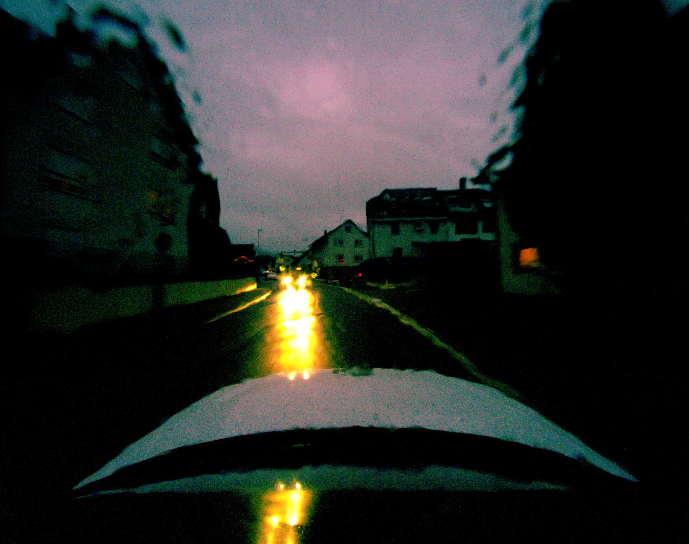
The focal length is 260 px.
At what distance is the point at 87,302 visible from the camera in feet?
22.6

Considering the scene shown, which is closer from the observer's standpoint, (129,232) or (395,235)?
(129,232)

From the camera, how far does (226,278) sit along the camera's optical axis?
52.5 feet

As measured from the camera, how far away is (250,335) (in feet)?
21.2

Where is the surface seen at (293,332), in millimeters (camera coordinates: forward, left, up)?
(6651, 1438, -1583)

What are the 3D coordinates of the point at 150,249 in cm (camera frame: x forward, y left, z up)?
(1281, 986, 104)

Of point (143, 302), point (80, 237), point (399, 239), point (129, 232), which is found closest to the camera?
point (143, 302)

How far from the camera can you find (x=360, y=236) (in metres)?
51.4

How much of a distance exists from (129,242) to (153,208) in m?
2.32

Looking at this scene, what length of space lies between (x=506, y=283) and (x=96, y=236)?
1738 centimetres

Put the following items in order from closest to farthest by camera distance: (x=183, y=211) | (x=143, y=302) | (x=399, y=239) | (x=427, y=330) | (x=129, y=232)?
1. (x=427, y=330)
2. (x=143, y=302)
3. (x=129, y=232)
4. (x=183, y=211)
5. (x=399, y=239)

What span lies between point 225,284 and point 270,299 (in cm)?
307

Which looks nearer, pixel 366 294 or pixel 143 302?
pixel 143 302

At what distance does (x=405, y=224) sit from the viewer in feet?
86.6

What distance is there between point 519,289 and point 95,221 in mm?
17512

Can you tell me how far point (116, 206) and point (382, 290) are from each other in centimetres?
1488

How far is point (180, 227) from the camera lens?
14757 mm

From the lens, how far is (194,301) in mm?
12253

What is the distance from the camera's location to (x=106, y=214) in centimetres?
1079

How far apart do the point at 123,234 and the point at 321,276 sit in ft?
123

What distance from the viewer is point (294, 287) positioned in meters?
26.2

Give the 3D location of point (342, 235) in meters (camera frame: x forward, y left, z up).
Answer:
(49.82, 1.39, 6.71)

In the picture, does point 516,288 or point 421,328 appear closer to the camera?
point 421,328
